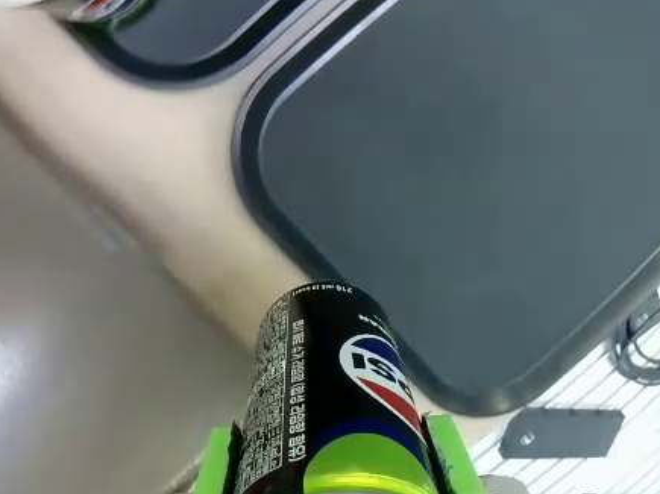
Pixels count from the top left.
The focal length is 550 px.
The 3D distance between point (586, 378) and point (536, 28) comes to 0.41 m.
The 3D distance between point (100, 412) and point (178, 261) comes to 0.12 m.
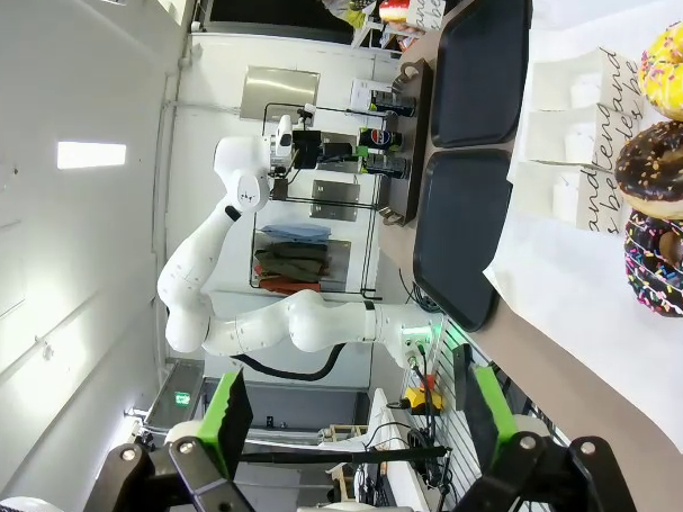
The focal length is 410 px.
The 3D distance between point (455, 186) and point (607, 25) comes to 0.42 m.
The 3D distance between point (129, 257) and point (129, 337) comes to 0.80 m.
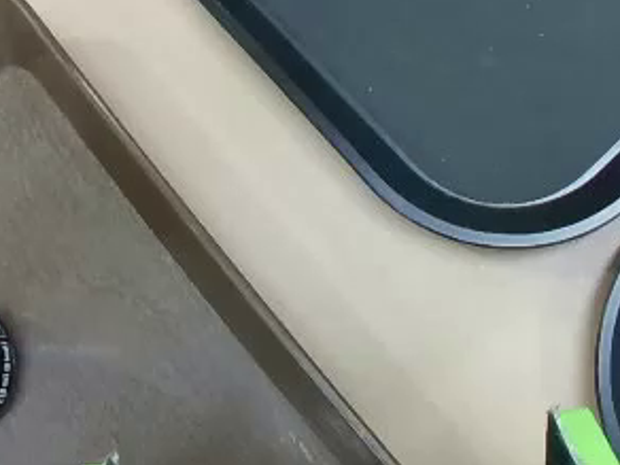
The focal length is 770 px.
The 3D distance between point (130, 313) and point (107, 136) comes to 0.06 m.
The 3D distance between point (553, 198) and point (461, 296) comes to 0.04 m.
